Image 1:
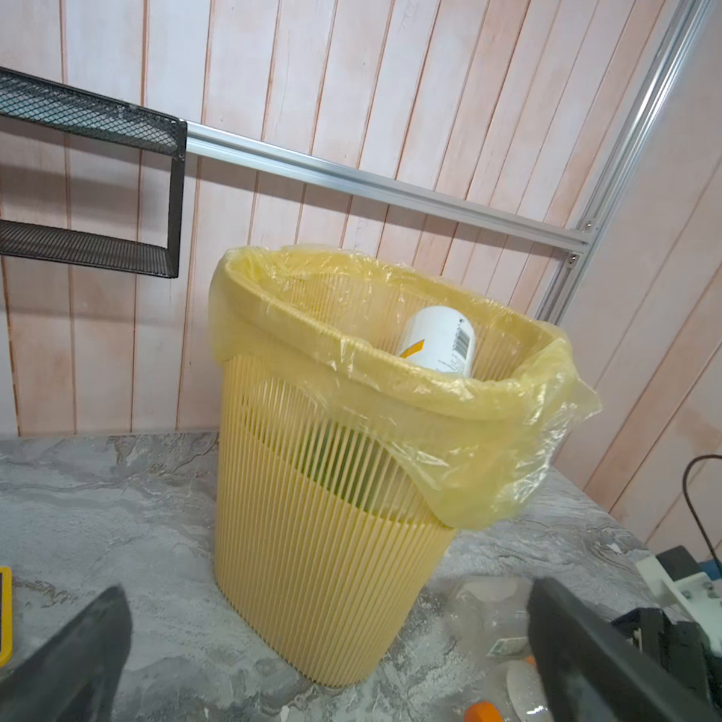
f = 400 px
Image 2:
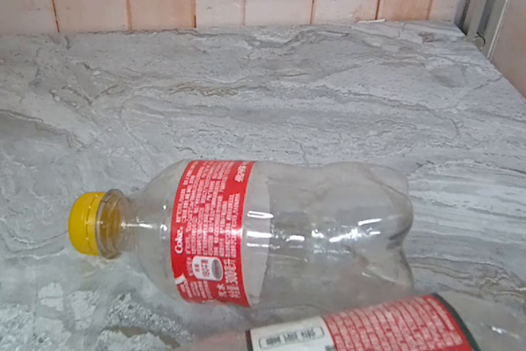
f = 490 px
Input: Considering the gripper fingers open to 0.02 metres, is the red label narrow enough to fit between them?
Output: Nope.
